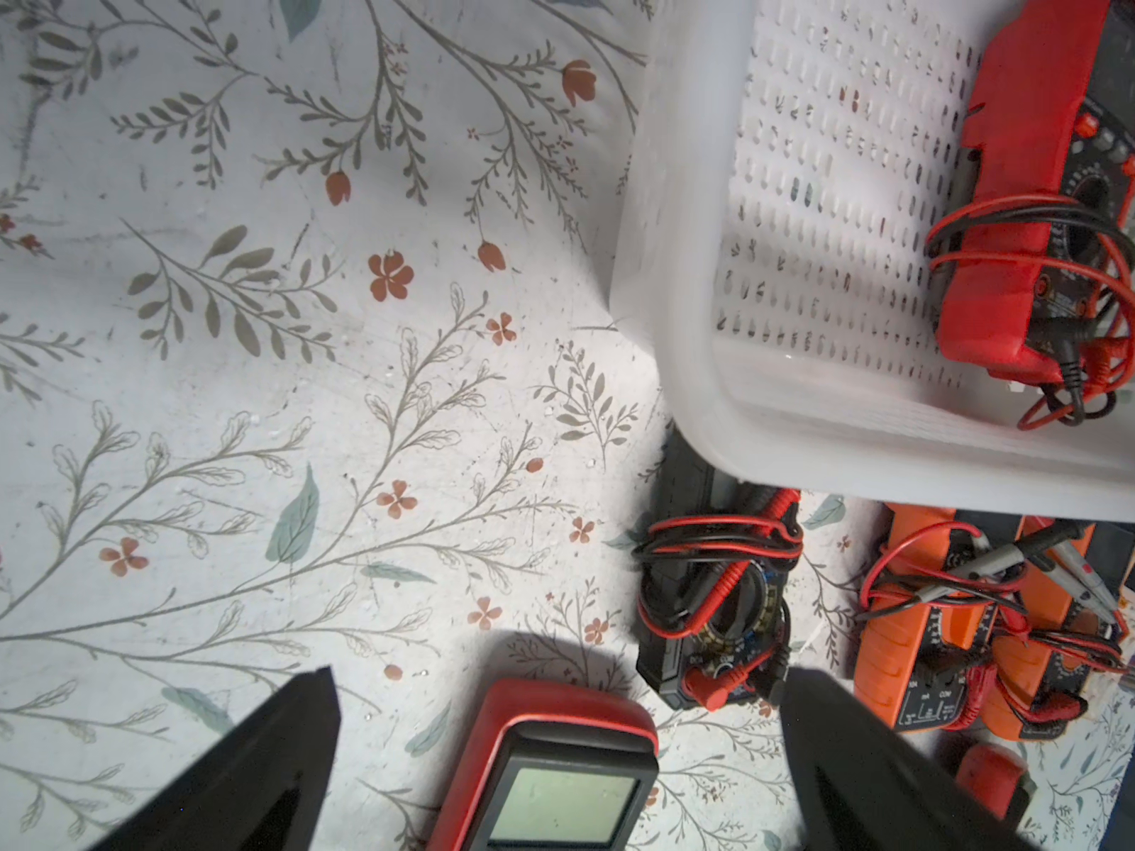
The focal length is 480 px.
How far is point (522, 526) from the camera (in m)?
0.211
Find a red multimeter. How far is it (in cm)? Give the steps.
Location: (555, 775)
Endpoints: (458, 765), (657, 765)
Size in pixels = 657 - 458 = 199 px
Real size ≈ 8.9 cm
Depth = focal length × real size / size in pixels = 480 × 8.9 / 199 = 21.5 cm
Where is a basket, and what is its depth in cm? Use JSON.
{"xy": [796, 143], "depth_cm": 22.6}
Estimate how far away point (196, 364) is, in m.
0.158
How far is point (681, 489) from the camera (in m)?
0.211
